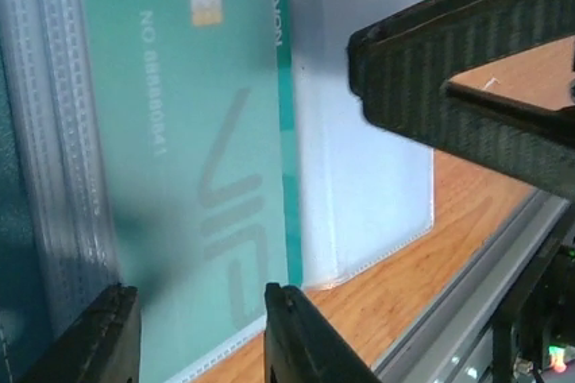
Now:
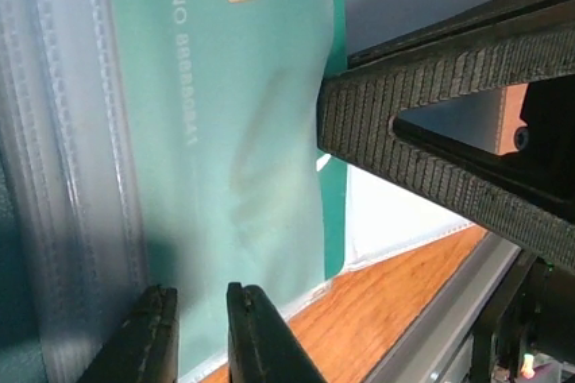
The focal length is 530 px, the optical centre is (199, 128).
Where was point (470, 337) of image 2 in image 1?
[489, 329]
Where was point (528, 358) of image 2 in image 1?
[557, 351]
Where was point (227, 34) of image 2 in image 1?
[193, 46]
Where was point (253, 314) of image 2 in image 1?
on the gripper
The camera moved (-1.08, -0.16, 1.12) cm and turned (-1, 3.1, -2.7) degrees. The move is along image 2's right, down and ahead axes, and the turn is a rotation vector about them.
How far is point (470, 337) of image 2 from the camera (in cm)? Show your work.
Match in image 1: (489, 329)
Lens distortion: small
Corrected for the turn = (489, 329) rotated by (1, -3.1, 2.7) degrees = (442, 326)
Shift in x = 442 − 470 = -28 px
Pixels from centre = 442 − 199 = 243 px
Depth = (focal length × move right − pixels from centre × move ahead) / shift = (530 × (-1.08) − 243 × 1.12) / (-28) = (-572.4 − 272.16) / (-28) = -844.56 / (-28) = 30.2 cm
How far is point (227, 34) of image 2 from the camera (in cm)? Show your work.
Match in image 1: (193, 46)
Lens distortion: small
Corrected for the turn = (193, 46) rotated by (1, -3.1, 2.7) degrees = (168, 35)
Shift in x = 168 − 227 = -59 px
Pixels from centre = 168 − 199 = -31 px
Depth = (focal length × move right − pixels from centre × move ahead) / shift = (530 × (-1.08) − (-31) × 1.12) / (-59) = (-572.4 − (-34.72)) / (-59) = -537.68 / (-59) = 9.1 cm
